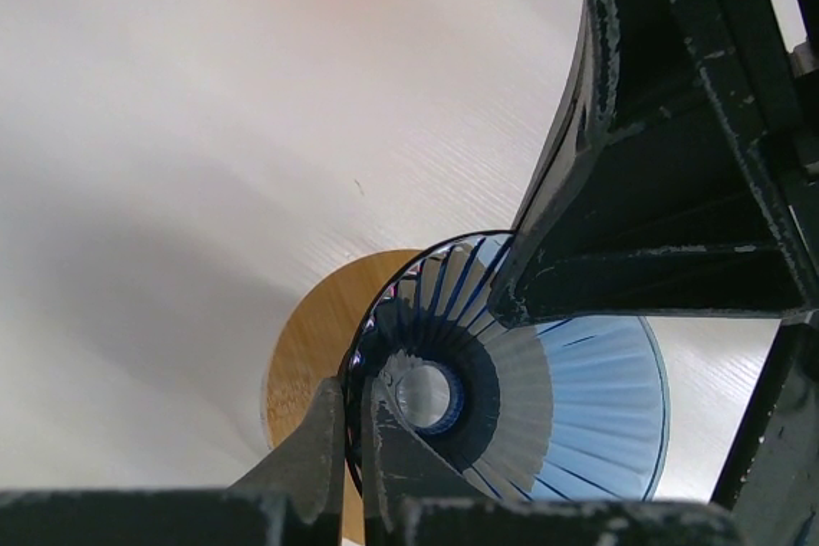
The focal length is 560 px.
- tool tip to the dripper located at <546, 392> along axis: 2.6 centimeters.
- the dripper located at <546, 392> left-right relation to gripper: Right.
